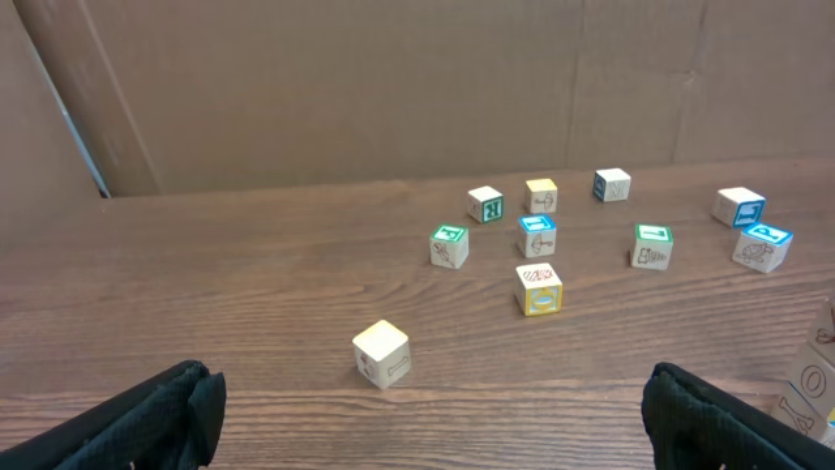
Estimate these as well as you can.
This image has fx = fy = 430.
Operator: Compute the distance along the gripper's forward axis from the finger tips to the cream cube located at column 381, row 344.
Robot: 163 mm
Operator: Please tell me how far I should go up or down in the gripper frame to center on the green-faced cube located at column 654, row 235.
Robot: down: 96 mm
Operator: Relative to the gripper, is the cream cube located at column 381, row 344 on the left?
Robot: yes
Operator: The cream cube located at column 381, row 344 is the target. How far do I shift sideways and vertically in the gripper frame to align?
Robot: left: 26 mm / down: 126 mm
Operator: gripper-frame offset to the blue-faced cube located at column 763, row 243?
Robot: right: 302 mm / down: 95 mm / forward: 258 mm
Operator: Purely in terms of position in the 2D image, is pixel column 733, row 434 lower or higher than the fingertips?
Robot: lower
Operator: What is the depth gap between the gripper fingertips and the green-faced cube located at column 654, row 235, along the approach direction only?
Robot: 276 mm
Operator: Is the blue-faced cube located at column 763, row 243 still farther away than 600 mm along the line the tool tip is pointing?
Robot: no
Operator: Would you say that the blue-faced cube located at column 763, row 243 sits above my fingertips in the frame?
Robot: yes
